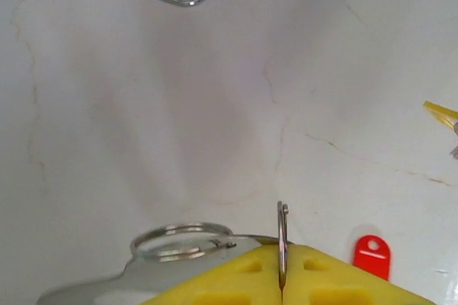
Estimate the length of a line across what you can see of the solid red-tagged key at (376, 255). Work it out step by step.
True size ~ 2.1 cm
Endpoints: (355, 246), (389, 261)
Apparent size = sqrt((389 - 355)**2 + (261 - 246)**2) = 37 px
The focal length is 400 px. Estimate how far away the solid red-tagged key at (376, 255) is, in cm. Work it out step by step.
Depth = focal length * true size / apparent size = 400 * 2.1 / 37 = 22.7 cm
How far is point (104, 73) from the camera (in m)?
0.291
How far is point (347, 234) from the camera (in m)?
0.242
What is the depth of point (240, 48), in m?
0.314
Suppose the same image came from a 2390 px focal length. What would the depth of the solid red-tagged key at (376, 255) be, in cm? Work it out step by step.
Depth = focal length * true size / apparent size = 2390 * 2.1 / 37 = 135.6 cm
